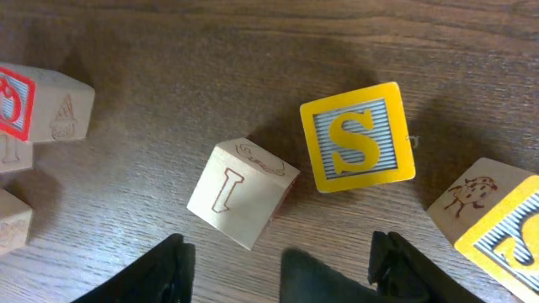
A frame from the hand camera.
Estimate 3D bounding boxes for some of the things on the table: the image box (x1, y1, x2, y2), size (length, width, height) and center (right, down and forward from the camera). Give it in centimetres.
1. wooden letter block: [187, 138, 299, 250]; [3.0, 3.0, 3.3]; [-0.8, 1.4, 11.5] cm

